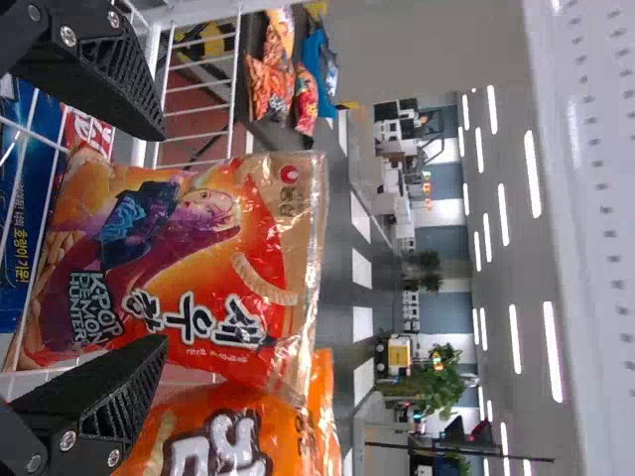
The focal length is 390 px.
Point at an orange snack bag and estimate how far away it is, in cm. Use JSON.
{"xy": [203, 258], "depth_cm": 23.4}
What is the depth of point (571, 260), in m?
0.25
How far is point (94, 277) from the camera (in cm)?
23.7
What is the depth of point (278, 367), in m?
0.23
